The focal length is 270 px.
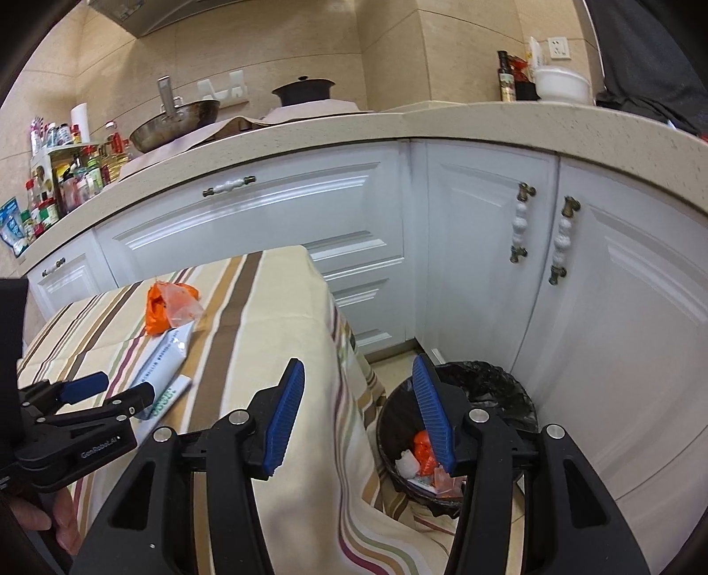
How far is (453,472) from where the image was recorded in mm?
62

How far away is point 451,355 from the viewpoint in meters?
0.685

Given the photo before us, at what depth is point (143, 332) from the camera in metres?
0.282

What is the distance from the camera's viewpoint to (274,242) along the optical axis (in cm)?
59.7

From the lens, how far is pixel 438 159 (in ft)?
1.621

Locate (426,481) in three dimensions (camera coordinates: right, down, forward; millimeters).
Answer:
(118, 313, 377)

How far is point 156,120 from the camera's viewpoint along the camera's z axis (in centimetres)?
46.0

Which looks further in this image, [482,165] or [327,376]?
[482,165]

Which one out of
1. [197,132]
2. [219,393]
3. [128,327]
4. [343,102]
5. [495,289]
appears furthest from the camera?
[343,102]

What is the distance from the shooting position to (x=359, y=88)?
2.956ft

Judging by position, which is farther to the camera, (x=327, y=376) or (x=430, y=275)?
(x=430, y=275)

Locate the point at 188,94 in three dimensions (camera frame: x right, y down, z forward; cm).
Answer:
(-64.0, -77.0, 65.6)

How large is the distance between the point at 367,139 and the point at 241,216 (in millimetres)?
326

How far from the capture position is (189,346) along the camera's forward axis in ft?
0.823

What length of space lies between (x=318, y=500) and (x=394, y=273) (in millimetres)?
658

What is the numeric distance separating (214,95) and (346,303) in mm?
918

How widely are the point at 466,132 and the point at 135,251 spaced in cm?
73.5

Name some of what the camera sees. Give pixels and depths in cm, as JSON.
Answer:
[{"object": "bin", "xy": [486, 389], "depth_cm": 46.2}]
